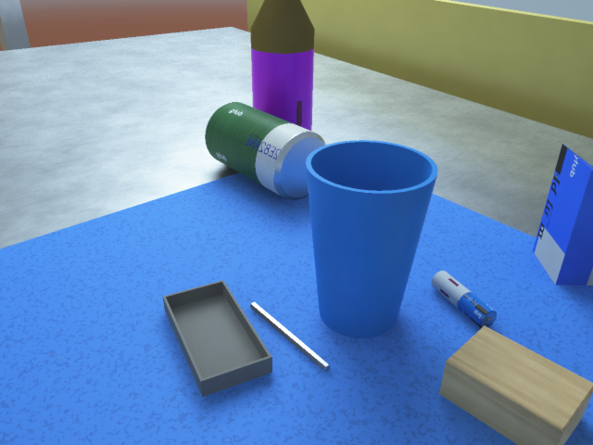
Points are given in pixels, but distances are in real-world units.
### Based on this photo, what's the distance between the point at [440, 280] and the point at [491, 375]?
10 centimetres

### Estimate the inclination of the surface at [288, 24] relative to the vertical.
29 deg

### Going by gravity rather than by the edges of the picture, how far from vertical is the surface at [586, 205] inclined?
0 deg

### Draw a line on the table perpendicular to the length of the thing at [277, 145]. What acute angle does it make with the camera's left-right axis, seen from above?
41 deg

